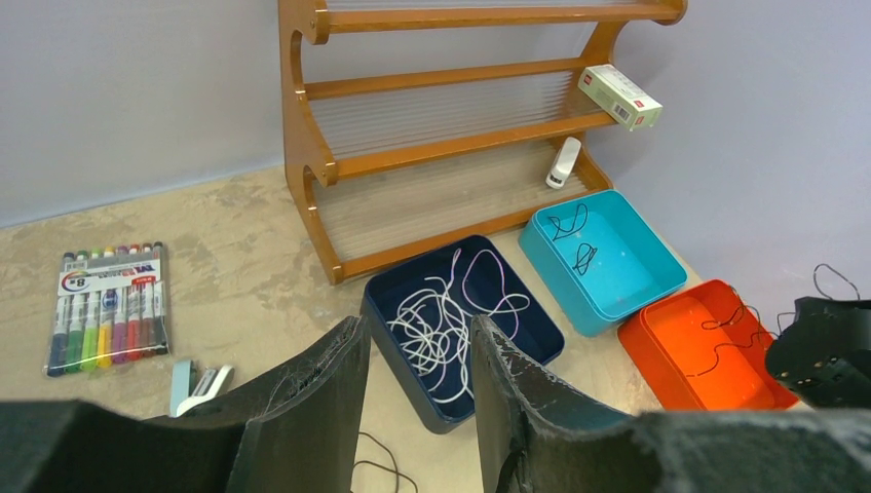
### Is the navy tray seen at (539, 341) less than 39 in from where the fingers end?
Yep.

